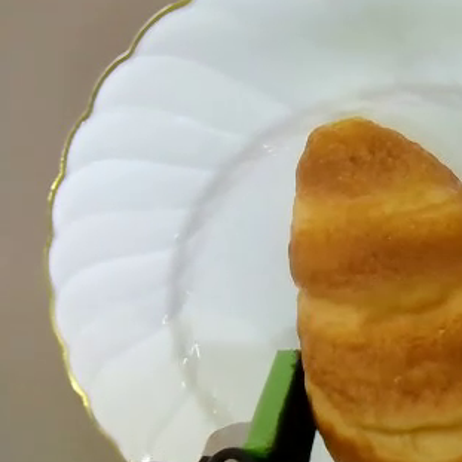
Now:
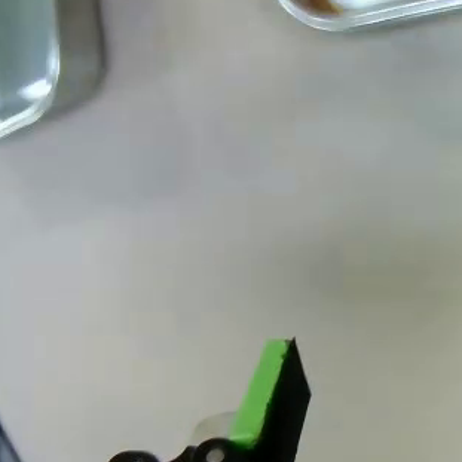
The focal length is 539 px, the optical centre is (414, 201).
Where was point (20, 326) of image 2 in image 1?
out of view
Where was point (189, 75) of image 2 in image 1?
out of view
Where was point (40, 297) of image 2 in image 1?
out of view
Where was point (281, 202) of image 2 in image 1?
out of view
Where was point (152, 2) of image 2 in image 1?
out of view
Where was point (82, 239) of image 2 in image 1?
out of view
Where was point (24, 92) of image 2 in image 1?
out of view
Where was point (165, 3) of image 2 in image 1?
out of view
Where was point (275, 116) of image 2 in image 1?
out of view
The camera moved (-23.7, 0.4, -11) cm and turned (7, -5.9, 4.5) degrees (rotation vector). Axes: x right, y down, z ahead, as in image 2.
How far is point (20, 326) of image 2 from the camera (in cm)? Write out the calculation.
In image 1: out of view, so can't triangulate
Depth ≈ 29.5 cm
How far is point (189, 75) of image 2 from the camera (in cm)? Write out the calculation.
In image 1: out of view, so can't triangulate
Depth ≈ 25.8 cm
